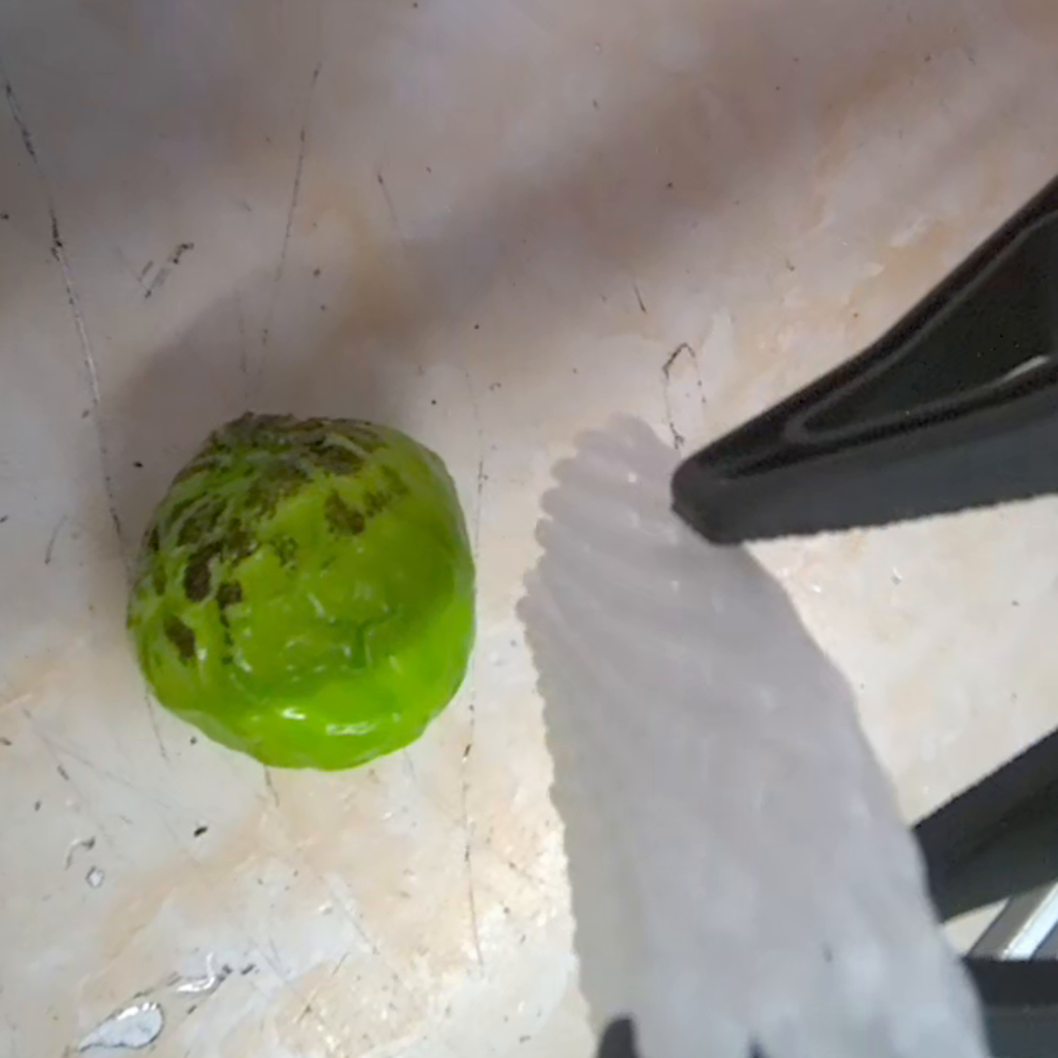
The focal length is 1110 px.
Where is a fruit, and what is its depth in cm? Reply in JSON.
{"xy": [310, 581], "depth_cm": 20.6}
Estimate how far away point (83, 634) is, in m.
0.247
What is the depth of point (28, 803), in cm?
24.0
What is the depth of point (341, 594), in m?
0.208
